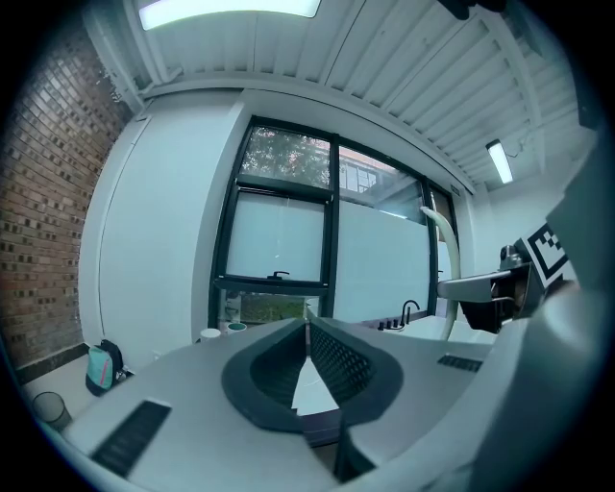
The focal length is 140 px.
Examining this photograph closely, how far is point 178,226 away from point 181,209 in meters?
0.150

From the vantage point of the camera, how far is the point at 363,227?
5.990 ft

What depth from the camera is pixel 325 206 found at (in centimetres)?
170.0

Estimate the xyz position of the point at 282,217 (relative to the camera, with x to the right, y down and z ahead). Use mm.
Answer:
(-291, -310, 1552)

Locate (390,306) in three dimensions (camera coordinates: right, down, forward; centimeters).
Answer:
(114.9, 85.6, 182.2)

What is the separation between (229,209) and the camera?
4.470 feet

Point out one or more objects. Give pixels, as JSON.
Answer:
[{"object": "brush handle", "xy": [455, 263]}]

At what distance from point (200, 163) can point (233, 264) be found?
1.026 meters

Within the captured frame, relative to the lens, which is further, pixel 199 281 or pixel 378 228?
pixel 378 228

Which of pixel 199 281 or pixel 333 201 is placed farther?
pixel 333 201

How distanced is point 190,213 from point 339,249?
5.012 ft

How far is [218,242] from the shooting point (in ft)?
4.236

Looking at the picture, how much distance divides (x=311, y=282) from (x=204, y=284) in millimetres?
1052

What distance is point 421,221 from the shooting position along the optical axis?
229.5 cm

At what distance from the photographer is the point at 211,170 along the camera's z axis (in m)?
1.044

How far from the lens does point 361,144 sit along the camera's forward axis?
2.090m

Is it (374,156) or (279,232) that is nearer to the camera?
(279,232)

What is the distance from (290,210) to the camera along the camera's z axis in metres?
1.582
